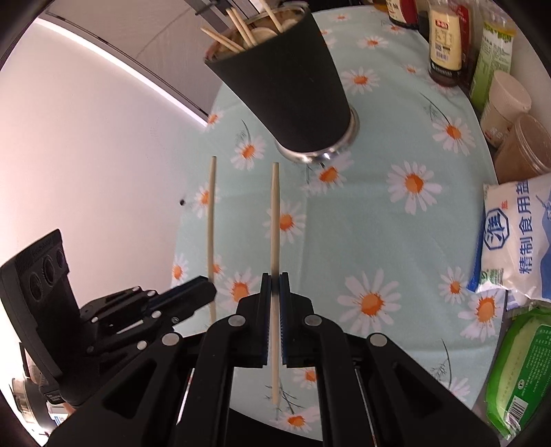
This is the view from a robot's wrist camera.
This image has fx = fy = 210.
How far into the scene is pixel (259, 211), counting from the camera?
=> Approximately 0.270 meters.
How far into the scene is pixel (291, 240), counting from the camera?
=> Approximately 0.239 meters.
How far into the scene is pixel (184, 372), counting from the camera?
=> Approximately 0.060 meters.
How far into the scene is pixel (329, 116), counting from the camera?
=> Approximately 0.190 meters.
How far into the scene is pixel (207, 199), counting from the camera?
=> Approximately 0.323 meters.
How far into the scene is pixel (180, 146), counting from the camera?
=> Approximately 1.499 meters.
